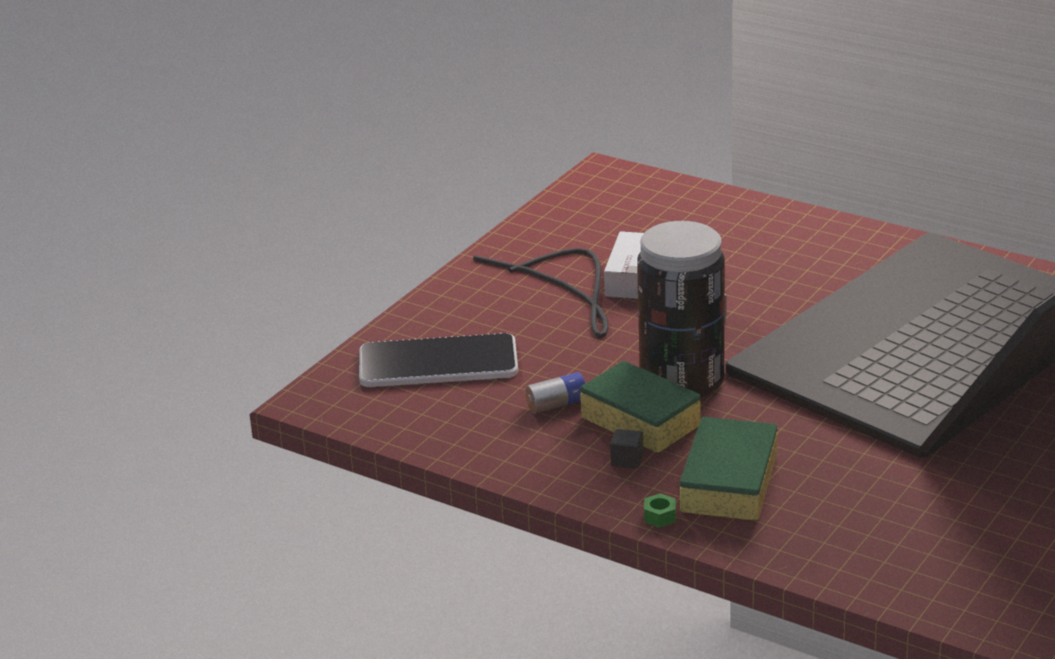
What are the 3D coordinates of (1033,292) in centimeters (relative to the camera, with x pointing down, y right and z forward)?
(-3.5, 48.0, 208.4)

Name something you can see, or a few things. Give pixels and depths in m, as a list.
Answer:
- laptop (912, 344): 2.013 m
- cube (626, 448): 1.875 m

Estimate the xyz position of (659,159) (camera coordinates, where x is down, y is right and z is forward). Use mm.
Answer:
(-342, 266, 4420)

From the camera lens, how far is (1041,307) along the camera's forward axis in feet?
5.660

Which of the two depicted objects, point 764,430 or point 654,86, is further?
point 654,86

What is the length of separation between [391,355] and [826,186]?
836mm

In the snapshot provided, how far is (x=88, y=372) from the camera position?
3.808 metres

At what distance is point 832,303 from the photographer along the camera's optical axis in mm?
2085

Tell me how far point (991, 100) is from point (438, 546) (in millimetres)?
1205

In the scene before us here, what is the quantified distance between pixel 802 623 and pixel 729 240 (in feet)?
1.926

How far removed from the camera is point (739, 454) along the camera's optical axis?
183.9 cm

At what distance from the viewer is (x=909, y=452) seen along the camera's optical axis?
188.3 centimetres

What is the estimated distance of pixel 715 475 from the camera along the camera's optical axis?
1.814 metres

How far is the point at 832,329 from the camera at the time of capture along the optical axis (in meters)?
2.044

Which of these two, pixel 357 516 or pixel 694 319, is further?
pixel 357 516

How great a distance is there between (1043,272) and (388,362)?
63.6 cm

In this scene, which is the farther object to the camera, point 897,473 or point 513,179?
point 513,179

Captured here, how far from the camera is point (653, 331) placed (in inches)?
76.46
